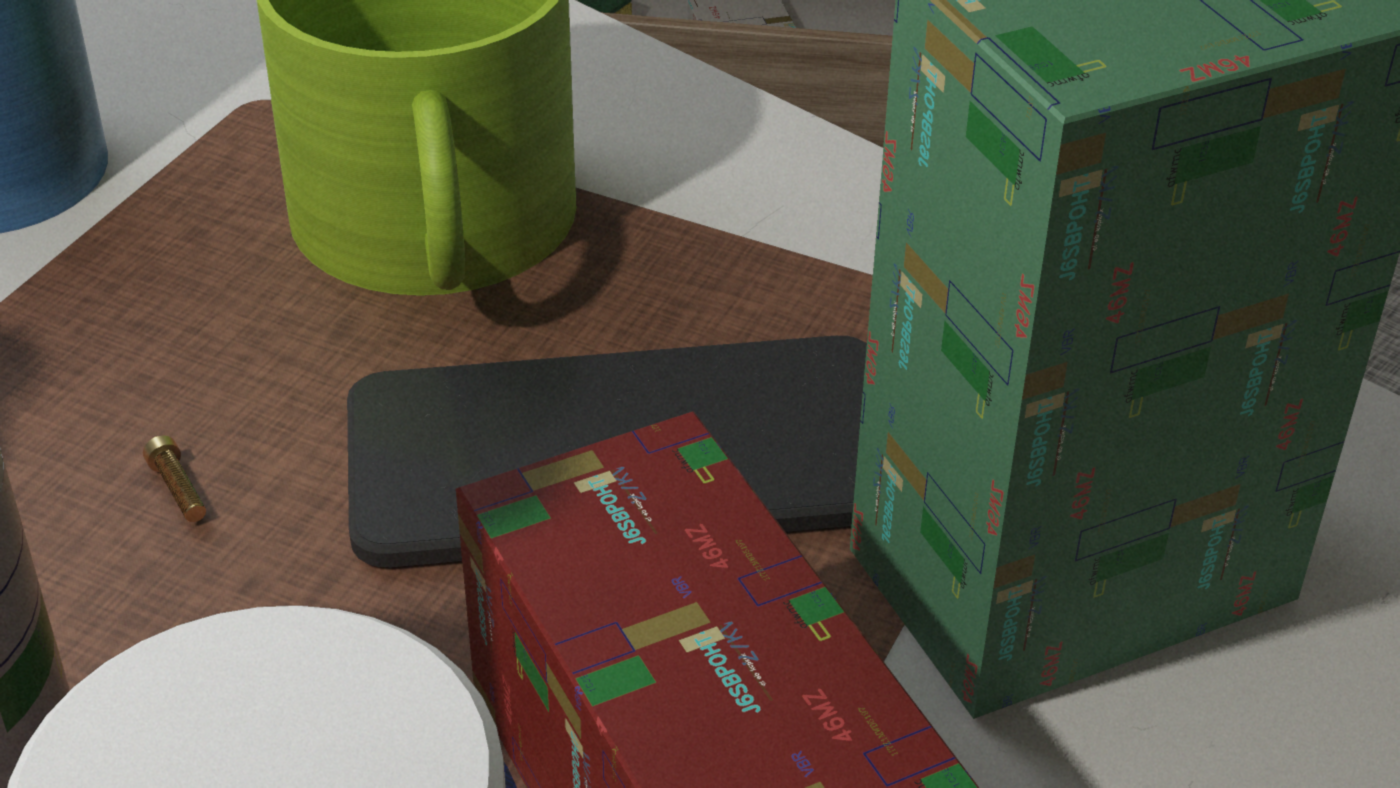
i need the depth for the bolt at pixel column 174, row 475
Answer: 54.3 centimeters.
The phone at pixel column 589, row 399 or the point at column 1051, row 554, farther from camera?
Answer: The phone at pixel column 589, row 399.
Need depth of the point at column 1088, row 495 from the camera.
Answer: 45.5 centimeters.
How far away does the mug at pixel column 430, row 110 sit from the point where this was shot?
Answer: 55.7 centimeters.
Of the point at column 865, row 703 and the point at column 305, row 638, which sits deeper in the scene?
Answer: The point at column 865, row 703.
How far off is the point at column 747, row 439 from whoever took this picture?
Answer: 55.4 centimeters.
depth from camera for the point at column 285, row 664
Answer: 30.8 centimeters.
